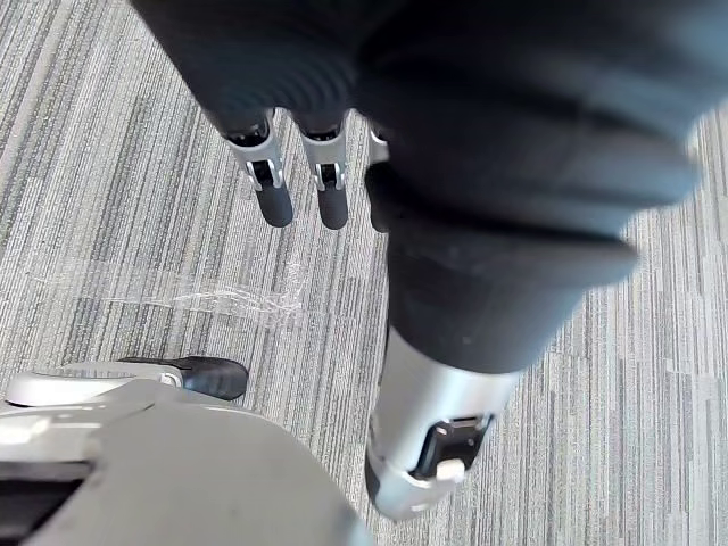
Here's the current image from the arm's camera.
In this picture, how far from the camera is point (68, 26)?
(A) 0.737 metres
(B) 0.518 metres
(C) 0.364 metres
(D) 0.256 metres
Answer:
B
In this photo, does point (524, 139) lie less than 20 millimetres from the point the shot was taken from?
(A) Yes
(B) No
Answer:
B
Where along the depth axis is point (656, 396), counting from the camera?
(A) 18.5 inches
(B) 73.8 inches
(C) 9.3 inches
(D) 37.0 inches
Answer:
D
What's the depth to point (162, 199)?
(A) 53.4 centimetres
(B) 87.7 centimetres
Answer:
A
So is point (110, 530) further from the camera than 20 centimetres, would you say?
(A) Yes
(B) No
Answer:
B
